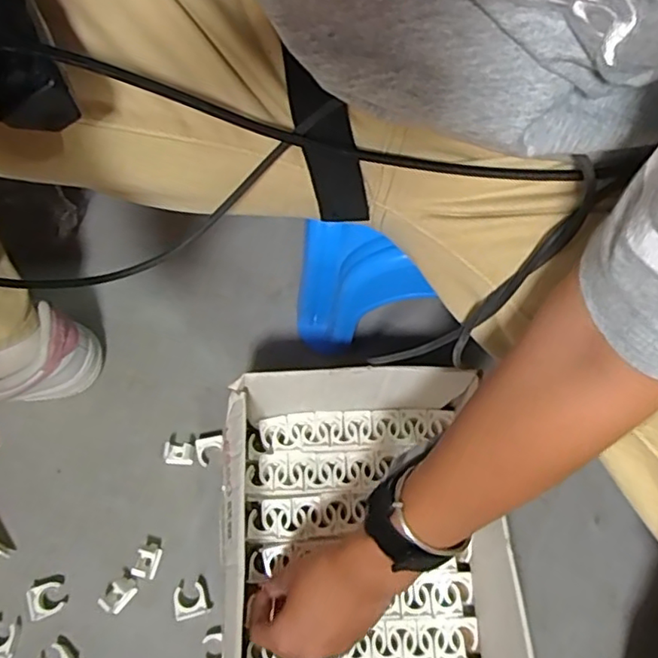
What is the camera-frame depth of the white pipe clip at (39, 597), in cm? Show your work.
Edge pixels: (28, 608), (65, 596)
Physical size across the line of sight ≈ 3.4 cm
Size in pixels = sqrt((65 - 28)^2 + (608 - 596)^2) = 39 px
Focal length ≈ 590 px
Depth = focal length * physical size / size in pixels = 590 * 3.4 / 39 = 51.4 cm
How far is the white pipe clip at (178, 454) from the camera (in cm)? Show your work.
Edge pixels: (162, 452), (193, 452)
Physical size across the line of sight ≈ 2.9 cm
Size in pixels = 193 - 162 = 31 px
Depth = focal length * physical size / size in pixels = 590 * 2.9 / 31 = 55.2 cm
